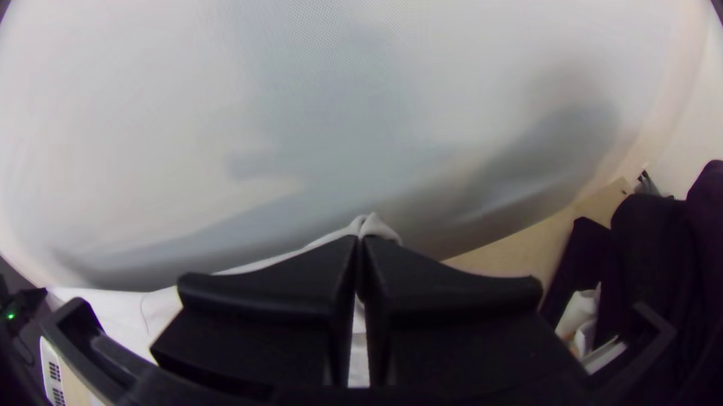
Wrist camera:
**Question:** Distance from camera to the surface at (352, 104) minus distance to the surface at (327, 25): what is it?
**Answer:** The range offset of the surface at (352, 104) beyond the surface at (327, 25) is 38 mm.

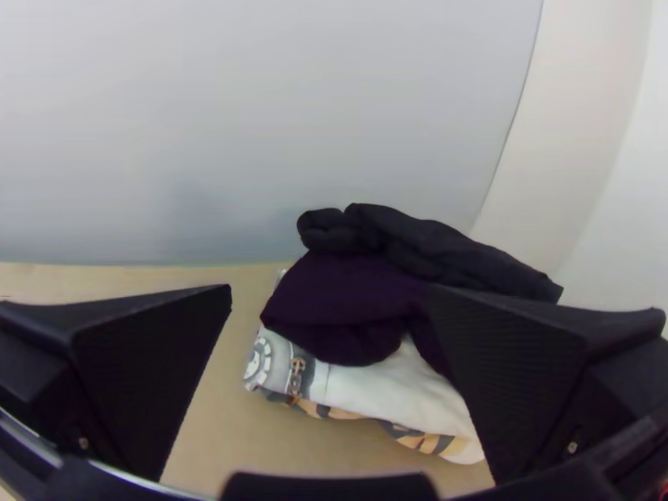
**Question:** Distance from camera to the surface at (211, 211) minus distance to the surface at (259, 406): what is it?
**Answer:** The range offset of the surface at (211, 211) beyond the surface at (259, 406) is 168 mm.

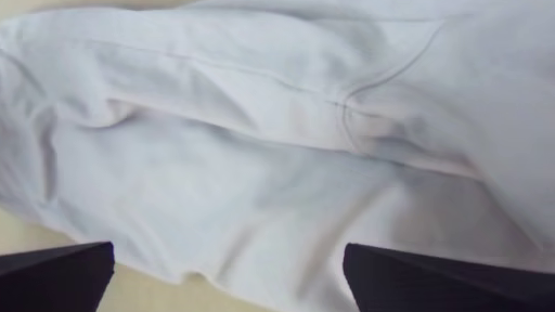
**Question:** Distance from camera to the surface at (141, 87) minus distance to the surface at (243, 126): what is it?
**Answer:** The range offset of the surface at (141, 87) beyond the surface at (243, 126) is 26 mm.

